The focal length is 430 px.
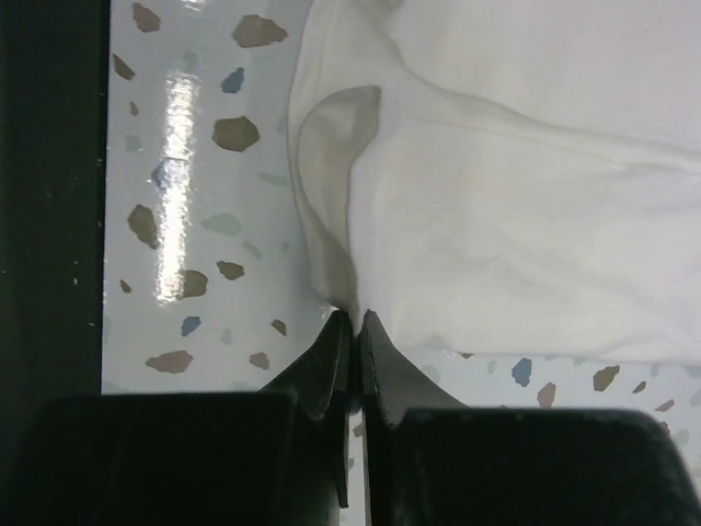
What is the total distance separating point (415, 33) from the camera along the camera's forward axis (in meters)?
0.179

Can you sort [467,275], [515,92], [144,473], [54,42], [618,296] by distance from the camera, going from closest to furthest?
1. [144,473]
2. [54,42]
3. [515,92]
4. [467,275]
5. [618,296]

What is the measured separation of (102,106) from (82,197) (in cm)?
3.8

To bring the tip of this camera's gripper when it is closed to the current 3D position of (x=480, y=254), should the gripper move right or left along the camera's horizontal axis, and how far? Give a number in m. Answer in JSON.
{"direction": "right", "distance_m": 0.062}

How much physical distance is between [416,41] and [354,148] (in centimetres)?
5.1

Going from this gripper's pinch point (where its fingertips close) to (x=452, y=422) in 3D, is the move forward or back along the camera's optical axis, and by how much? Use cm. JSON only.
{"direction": "back", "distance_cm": 11.7}

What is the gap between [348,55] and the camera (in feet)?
0.587

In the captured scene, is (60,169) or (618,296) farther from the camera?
(618,296)

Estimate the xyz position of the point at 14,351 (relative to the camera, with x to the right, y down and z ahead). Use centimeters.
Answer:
(-15.2, 3.6, 18.8)

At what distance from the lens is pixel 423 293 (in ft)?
0.707

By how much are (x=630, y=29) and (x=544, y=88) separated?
4.9 cm

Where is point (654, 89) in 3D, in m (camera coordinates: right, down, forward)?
(0.145, -0.089, 0.209)

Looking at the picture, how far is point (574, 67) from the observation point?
0.651 feet

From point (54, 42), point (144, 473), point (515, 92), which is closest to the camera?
point (144, 473)

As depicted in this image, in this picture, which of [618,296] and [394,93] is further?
[618,296]

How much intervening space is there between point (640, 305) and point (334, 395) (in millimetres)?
233

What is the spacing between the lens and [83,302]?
7.44 inches

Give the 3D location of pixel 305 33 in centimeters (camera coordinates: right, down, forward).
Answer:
(-2.2, -9.6, 17.4)

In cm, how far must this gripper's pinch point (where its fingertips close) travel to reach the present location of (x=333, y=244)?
6.2

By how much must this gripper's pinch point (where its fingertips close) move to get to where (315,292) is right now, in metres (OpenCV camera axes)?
(-0.020, -0.007, 0.060)

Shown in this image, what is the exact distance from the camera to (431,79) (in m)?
0.186

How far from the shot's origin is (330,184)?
0.623ft

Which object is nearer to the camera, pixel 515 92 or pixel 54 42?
pixel 54 42

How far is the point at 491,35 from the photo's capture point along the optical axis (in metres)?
0.185

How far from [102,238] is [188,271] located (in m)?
0.038

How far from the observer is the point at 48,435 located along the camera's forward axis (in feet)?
0.104

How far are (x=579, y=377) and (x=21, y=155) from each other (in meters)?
0.299
